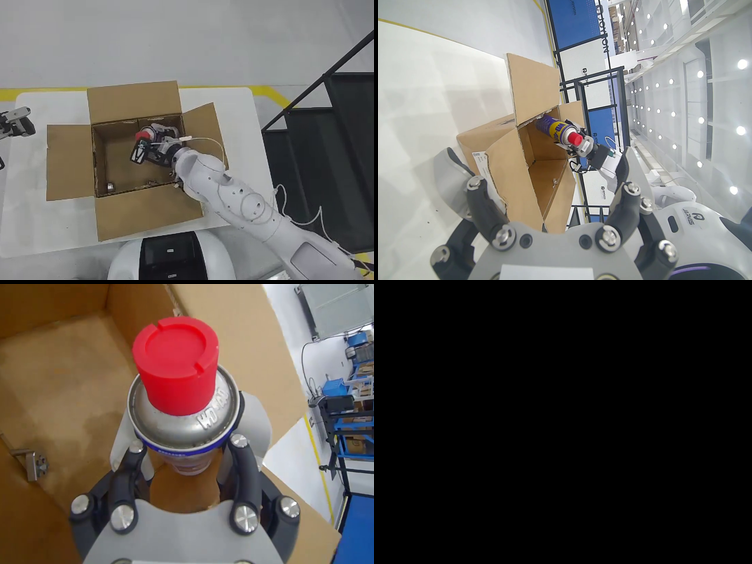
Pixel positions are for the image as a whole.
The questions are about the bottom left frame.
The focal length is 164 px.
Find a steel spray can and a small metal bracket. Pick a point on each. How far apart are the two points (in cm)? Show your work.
Steel spray can: pixel (182, 427), depth ≈ 8.2 cm
Small metal bracket: pixel (34, 463), depth ≈ 19.9 cm
Offset across the image ≈ 20.2 cm
Depth offset = 19.9 - 8.2 = 11.7 cm
Total distance = √(offset across the image² + depth offset²) = √(20.2² + 11.7²) = 23.3 cm
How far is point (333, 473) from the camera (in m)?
2.331
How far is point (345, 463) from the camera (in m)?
2.457
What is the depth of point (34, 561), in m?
0.114
